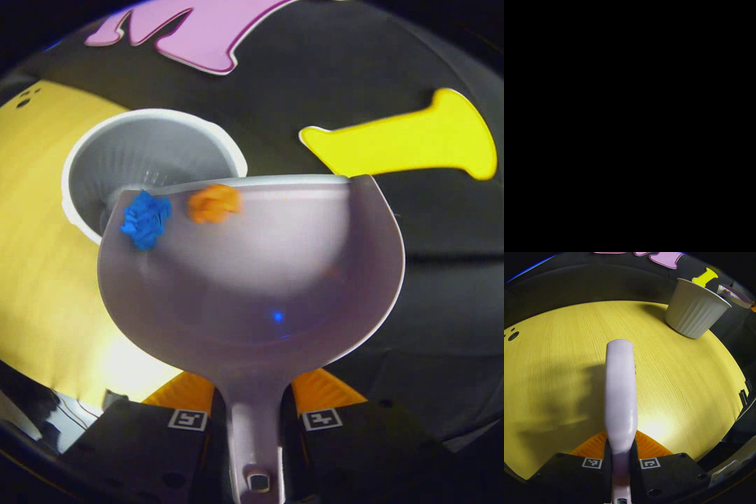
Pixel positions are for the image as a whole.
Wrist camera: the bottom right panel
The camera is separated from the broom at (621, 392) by 4.3 inches.
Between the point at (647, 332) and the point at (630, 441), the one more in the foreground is the point at (630, 441).
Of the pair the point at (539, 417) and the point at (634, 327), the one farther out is the point at (634, 327).
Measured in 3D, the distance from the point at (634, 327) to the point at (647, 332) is 1.7 inches.
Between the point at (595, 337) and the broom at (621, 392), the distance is 8.2 inches.
